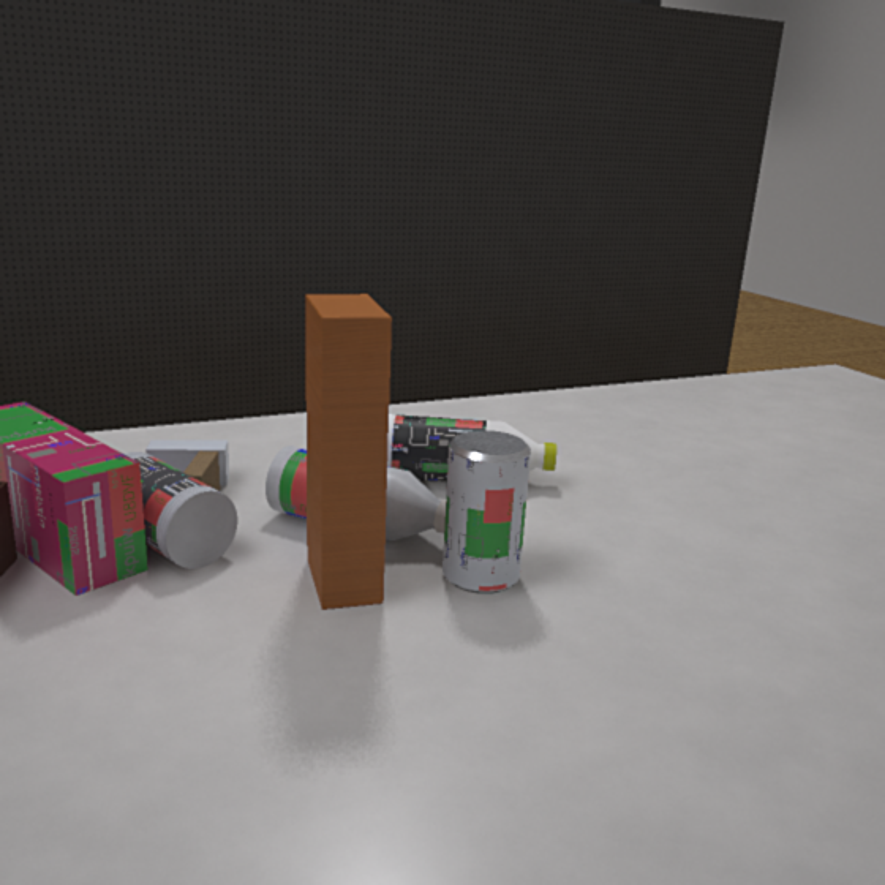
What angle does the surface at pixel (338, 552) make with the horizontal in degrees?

90 degrees

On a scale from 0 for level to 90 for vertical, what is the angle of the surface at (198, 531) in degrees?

90 degrees

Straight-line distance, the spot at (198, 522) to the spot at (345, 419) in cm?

17.8 cm

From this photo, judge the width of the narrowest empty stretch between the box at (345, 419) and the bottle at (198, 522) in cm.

6.0 cm

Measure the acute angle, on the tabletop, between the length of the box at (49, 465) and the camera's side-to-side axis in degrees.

42 degrees

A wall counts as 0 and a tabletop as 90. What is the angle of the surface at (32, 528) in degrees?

0 degrees

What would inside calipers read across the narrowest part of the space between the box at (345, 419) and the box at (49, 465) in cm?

13.2 cm

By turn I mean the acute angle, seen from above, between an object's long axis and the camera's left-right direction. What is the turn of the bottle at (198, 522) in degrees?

43 degrees

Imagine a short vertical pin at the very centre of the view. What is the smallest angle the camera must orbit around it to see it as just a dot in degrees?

70 degrees

